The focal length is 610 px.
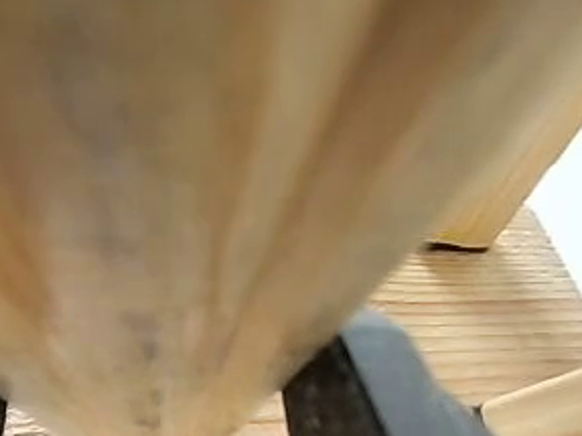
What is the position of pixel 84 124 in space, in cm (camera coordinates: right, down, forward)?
(-1.5, -0.7, 4.4)

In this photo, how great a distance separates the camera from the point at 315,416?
77 mm

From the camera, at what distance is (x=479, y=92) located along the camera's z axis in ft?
0.169

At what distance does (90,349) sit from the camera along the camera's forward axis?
65mm

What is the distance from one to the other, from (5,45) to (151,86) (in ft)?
0.033

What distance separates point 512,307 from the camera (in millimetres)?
236

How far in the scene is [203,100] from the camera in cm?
4.5

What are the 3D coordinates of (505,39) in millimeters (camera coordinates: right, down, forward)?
(15, -12, 49)

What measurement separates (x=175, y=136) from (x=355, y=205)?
0.064 feet

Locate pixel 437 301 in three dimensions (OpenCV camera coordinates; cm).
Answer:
(4.9, 2.9, 22.5)

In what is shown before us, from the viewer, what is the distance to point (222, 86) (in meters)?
0.045

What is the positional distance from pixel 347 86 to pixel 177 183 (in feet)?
0.049

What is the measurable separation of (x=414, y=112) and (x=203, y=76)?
0.69 inches

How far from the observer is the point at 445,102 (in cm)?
5.1

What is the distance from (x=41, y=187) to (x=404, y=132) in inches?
1.17

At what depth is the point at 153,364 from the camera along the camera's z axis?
69mm

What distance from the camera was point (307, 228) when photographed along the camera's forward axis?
0.196 feet
